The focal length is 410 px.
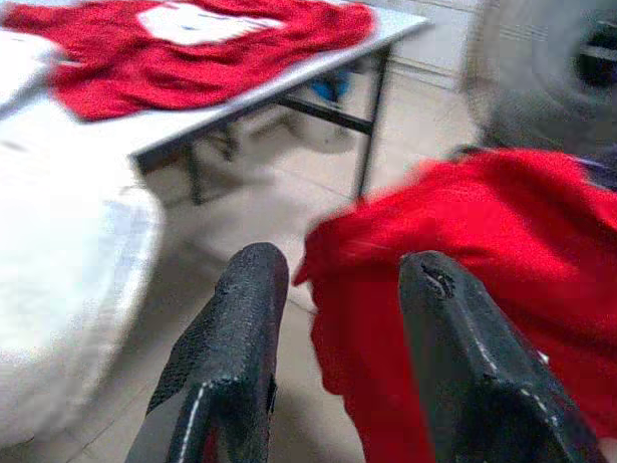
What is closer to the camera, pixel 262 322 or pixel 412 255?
pixel 262 322

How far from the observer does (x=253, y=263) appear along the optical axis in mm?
84

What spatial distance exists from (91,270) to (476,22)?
0.88m

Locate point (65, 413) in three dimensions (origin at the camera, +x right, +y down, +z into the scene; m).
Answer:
(-0.121, 0.091, 0.201)

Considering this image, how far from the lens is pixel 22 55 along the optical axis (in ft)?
1.24

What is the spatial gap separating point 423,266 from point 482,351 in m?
0.03

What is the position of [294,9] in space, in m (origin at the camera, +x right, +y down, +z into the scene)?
(-0.023, -0.365, 0.668)

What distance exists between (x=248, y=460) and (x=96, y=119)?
35.4cm

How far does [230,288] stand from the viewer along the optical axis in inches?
2.91

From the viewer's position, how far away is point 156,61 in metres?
0.44

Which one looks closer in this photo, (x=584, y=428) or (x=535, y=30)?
(x=584, y=428)

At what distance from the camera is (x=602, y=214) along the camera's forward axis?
0.28 m

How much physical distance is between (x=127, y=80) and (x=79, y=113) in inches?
2.93

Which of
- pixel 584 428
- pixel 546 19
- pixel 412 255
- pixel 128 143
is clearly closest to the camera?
pixel 584 428

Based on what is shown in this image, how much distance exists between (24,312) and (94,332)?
1.23 inches

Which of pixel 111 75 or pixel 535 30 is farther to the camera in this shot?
pixel 535 30

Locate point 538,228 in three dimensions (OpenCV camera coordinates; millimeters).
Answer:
(183, -2, 321)

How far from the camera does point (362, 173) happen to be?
102.6 cm

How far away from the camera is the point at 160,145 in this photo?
0.33 m

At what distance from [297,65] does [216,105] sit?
6.76 inches

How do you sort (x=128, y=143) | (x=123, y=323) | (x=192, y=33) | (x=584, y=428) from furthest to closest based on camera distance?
(x=192, y=33)
(x=128, y=143)
(x=123, y=323)
(x=584, y=428)

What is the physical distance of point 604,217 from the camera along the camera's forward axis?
283mm

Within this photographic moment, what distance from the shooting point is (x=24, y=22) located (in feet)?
1.56
